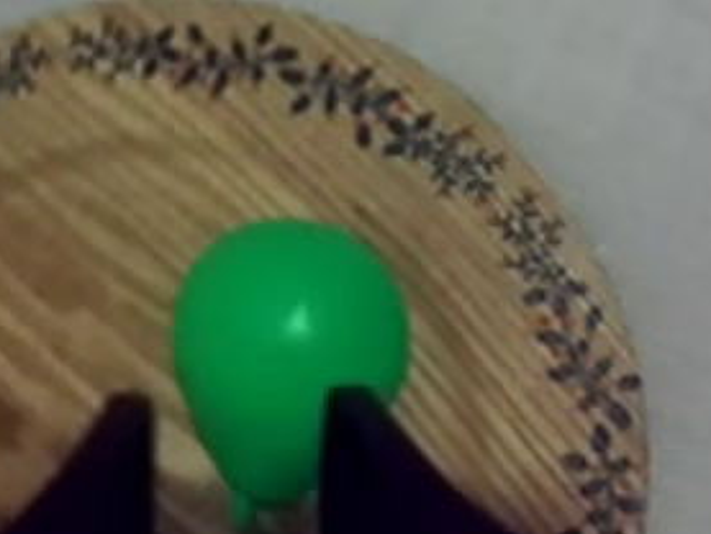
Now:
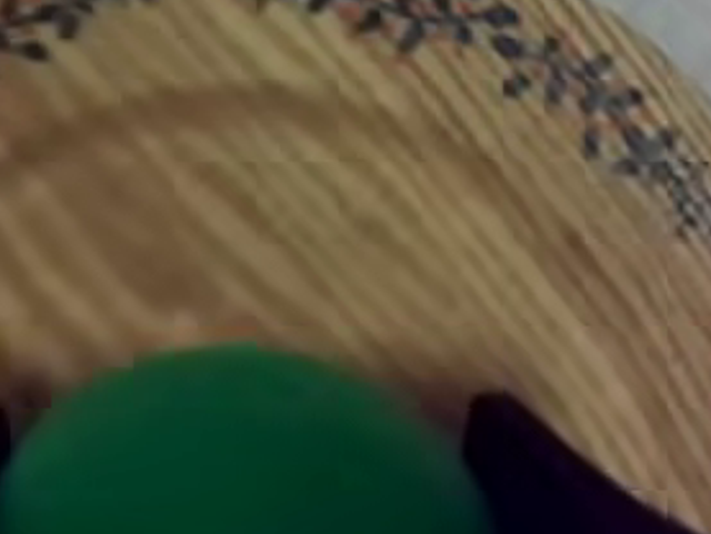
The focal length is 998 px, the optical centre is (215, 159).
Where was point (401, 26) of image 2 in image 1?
[212, 76]
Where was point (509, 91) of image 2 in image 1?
[296, 109]
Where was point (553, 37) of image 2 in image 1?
[324, 62]
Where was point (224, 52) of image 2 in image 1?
[88, 116]
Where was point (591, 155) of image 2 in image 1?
[365, 145]
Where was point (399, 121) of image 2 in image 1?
[220, 146]
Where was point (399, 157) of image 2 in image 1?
[221, 172]
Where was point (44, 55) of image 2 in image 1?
out of view
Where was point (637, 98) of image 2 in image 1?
[395, 96]
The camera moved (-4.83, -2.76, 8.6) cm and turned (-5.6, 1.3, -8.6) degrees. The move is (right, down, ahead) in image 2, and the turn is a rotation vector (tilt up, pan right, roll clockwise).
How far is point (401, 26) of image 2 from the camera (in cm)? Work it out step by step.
In image 1: (212, 76)
Lens distortion: small
Without the rotation = (212, 76) rotated by (5.6, -1.3, 8.6) degrees = (209, -24)
Disparity in x = 209 − 401 = -192 px
Pixels from centre = 209 − 215 = -6 px
Depth = (focal length × move right − pixels from centre × move ahead) / disparity = (998 × (-4.83) − (-6) × 8.6) / (-192) = (-4820.34 − (-51.6)) / (-192) = -4768.74 / (-192) = 24.8 cm
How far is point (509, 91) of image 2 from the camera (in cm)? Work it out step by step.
In image 1: (296, 109)
Lens distortion: too large to triangulate
Depth by eye ≈ 23.7 cm
